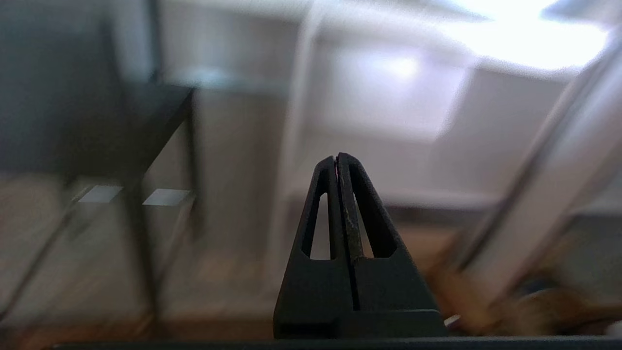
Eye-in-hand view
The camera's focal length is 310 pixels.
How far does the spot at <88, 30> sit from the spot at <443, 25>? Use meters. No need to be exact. Approximately 0.50 metres
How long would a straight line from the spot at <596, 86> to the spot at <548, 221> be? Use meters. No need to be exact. Approximately 0.29 metres
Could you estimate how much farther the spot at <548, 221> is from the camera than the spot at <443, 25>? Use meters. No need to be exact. Approximately 0.18 metres
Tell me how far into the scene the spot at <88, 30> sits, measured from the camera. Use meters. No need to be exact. Approximately 0.36 metres
